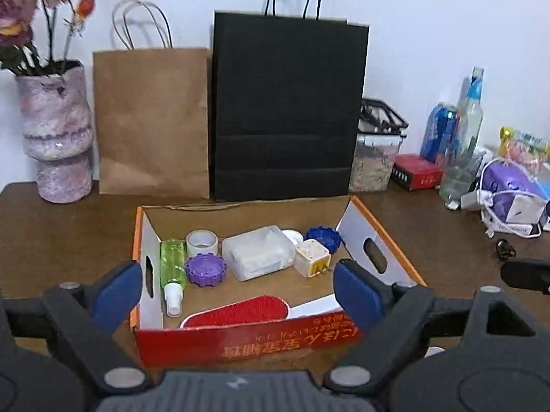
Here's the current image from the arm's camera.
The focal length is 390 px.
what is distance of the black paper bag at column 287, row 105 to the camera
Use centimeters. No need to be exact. Approx. 63 cm
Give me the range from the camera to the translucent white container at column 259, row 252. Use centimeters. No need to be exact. Approx. 50 cm
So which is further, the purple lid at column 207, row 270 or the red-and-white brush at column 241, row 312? The purple lid
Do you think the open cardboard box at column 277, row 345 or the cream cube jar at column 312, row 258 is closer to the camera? The open cardboard box
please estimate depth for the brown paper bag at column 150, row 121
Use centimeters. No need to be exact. Approx. 65 cm
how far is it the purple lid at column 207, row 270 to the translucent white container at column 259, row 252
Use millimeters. Approx. 73 mm
